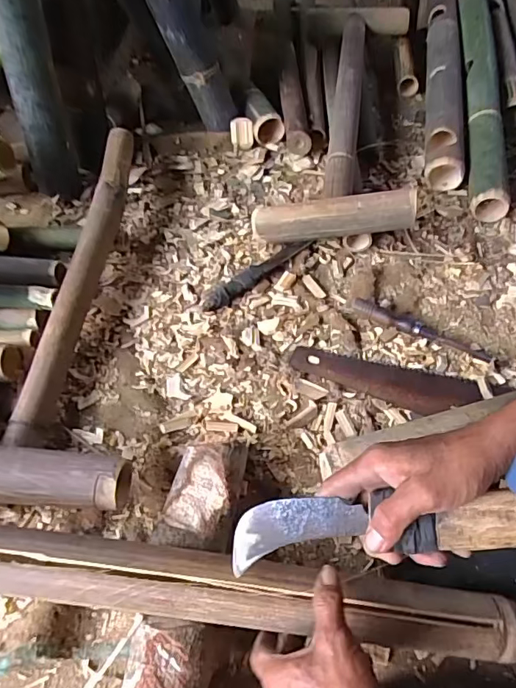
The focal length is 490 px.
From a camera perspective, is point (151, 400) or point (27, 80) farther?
point (27, 80)

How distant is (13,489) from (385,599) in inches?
14.87

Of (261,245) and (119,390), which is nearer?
(119,390)

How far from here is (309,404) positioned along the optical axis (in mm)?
646

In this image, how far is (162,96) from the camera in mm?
1183

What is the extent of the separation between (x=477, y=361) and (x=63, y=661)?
23.72 inches

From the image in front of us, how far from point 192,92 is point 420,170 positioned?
18.32 inches

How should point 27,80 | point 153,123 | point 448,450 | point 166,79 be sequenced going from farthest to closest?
1. point 166,79
2. point 153,123
3. point 27,80
4. point 448,450

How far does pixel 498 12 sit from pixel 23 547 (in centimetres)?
150.1

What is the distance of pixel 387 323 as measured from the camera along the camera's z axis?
2.346 feet

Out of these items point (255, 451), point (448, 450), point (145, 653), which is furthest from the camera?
point (255, 451)

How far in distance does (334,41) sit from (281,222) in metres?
0.716

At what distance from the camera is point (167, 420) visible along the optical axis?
25.53 inches

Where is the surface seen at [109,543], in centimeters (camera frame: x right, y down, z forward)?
(-13.3, 18.2, 45.9)

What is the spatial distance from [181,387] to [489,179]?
63.6cm

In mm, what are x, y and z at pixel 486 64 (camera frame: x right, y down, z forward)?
(502, -611, 1039)

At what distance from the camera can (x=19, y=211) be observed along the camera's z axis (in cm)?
92.0

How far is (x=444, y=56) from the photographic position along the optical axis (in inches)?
40.27

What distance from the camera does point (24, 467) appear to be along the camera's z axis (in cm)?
51.9

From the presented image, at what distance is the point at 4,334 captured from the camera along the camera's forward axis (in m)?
0.705

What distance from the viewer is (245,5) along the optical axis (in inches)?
59.86

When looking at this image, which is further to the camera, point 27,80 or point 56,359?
point 27,80

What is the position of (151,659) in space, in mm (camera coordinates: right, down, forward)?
(-91, 276, 434)
